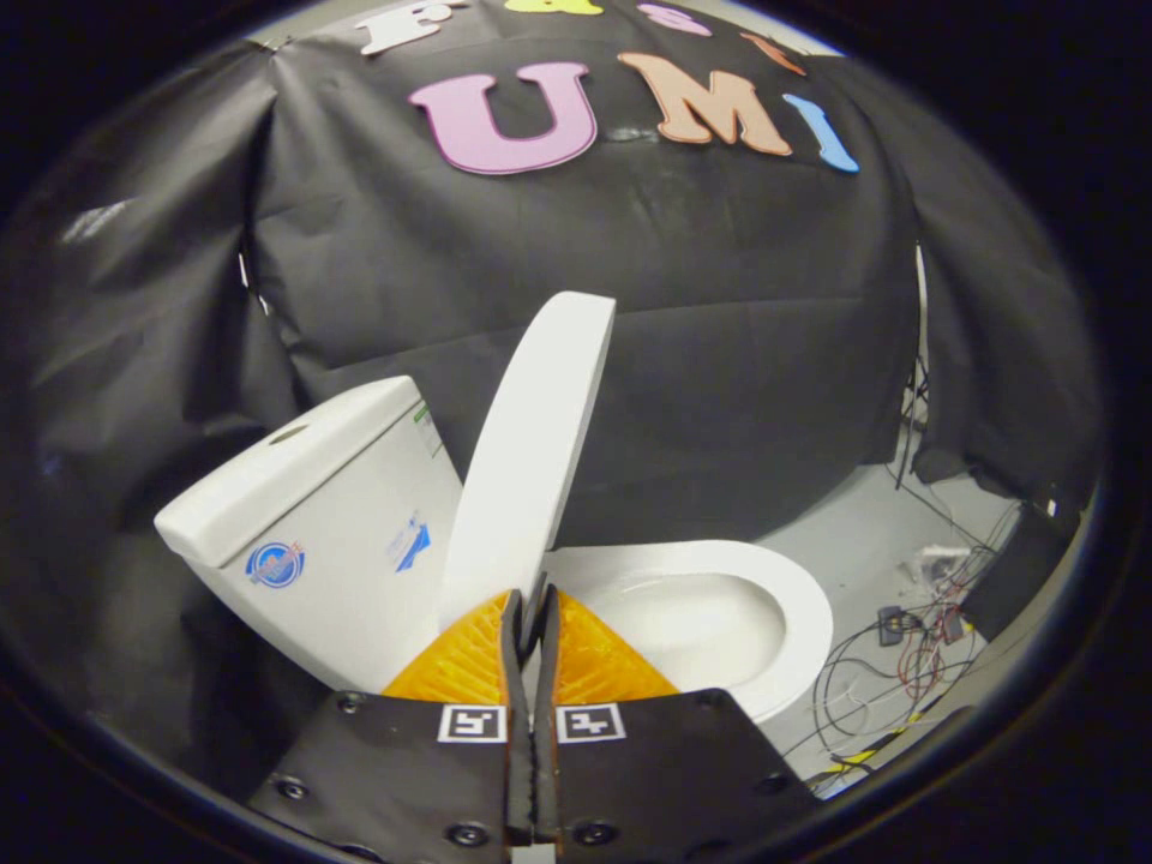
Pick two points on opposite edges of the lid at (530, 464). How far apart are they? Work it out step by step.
Actual size ~ 3.3 cm
Edges: (475, 448), (571, 476)
Size in pixels = sqrt((571 - 475)**2 + (476 - 448)**2) = 100 px
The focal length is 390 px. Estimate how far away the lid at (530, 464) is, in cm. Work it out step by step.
Depth = focal length * actual size / size in pixels = 390 * 3.3 / 100 = 12.9 cm
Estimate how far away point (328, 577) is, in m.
0.23
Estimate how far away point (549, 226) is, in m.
0.48
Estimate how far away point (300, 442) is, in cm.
24.5
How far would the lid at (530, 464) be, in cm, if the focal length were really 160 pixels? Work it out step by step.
Depth = focal length * actual size / size in pixels = 160 * 3.3 / 100 = 5.3 cm
